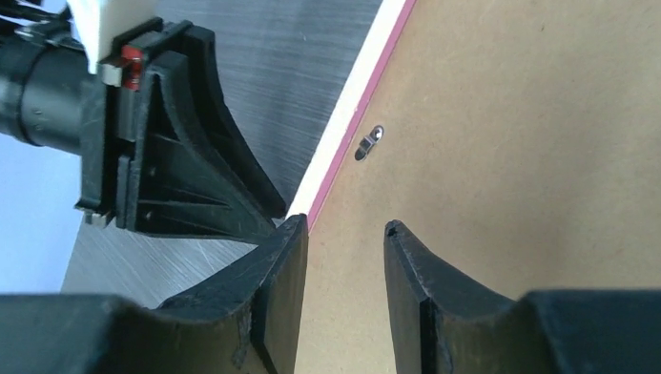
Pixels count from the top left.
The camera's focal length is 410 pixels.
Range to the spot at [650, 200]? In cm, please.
14.9 cm or so.
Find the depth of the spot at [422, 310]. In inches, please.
It's roughly 2.7 in from the lens.
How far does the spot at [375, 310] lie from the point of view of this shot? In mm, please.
About 220 mm from the camera.
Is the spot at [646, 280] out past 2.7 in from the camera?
yes
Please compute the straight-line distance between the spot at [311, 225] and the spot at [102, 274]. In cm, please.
Close to 30.0 cm.
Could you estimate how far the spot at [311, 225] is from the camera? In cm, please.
It's 25.3 cm away.
